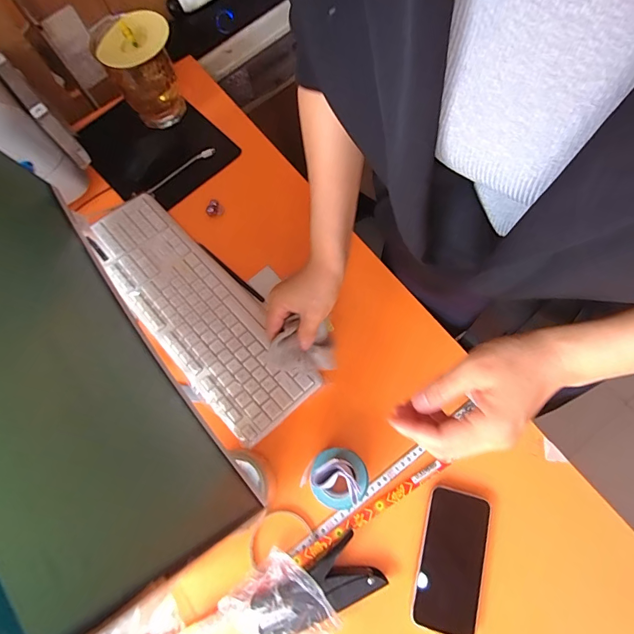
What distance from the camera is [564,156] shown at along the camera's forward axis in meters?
0.20

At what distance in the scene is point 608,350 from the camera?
0.879 ft

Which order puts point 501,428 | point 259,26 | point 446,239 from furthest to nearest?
point 259,26, point 446,239, point 501,428

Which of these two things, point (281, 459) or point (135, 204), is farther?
point (135, 204)

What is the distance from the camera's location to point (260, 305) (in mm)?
566

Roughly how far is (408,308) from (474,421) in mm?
287

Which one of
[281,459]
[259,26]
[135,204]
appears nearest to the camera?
[281,459]

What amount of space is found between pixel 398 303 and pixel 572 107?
372 mm

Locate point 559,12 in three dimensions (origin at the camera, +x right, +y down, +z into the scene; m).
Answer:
(0.106, -0.133, 0.170)

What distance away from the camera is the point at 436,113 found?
0.23 m

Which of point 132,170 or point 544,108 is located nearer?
point 544,108

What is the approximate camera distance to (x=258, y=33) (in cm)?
81.2

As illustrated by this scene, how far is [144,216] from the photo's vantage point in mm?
618

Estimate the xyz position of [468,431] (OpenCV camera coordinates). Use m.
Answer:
(0.109, 0.083, 0.275)

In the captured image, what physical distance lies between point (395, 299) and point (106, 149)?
25.24 inches

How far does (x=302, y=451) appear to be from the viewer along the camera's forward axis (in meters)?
0.50

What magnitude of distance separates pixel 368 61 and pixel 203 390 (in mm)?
416

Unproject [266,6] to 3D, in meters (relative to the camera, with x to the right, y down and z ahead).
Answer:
(-0.104, -0.631, 0.790)

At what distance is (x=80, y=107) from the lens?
2.476ft

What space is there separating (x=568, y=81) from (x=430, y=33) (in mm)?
71

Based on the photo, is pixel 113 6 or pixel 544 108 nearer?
pixel 544 108

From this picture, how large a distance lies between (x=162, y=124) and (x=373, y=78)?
23.55 inches

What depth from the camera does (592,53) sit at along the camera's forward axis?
172 millimetres
